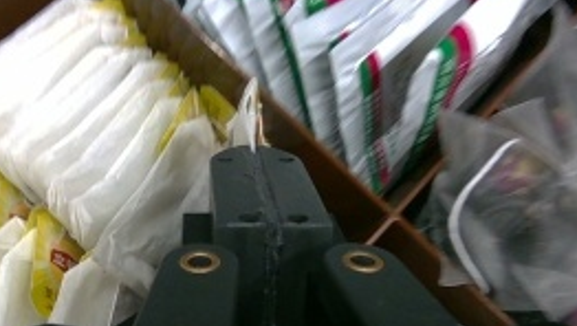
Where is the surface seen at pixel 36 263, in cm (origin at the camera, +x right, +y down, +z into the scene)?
(-7.0, 2.8, 12.3)

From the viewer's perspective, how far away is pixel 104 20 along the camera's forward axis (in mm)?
149

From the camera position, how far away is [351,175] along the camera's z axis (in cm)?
13.2

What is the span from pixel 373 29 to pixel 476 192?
0.053 meters

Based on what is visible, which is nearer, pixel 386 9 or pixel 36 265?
pixel 36 265

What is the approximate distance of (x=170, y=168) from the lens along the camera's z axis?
0.459 feet

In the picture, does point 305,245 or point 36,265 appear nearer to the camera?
point 305,245

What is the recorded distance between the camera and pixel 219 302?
66mm

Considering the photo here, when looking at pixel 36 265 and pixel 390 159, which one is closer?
pixel 36 265

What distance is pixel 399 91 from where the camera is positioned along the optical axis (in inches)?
6.33

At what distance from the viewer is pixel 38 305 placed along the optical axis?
12.0 centimetres

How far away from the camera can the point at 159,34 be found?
156 mm

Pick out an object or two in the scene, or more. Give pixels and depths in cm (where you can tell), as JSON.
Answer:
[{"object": "clear mesh pyramid bags", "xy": [564, 210]}, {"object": "red-and-green striped sachets", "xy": [366, 58], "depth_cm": 14.2}]

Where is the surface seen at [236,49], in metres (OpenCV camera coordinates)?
(-0.016, -0.034, 0.148)

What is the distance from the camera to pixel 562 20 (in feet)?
0.524

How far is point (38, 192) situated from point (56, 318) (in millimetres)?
36

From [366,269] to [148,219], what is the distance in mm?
78
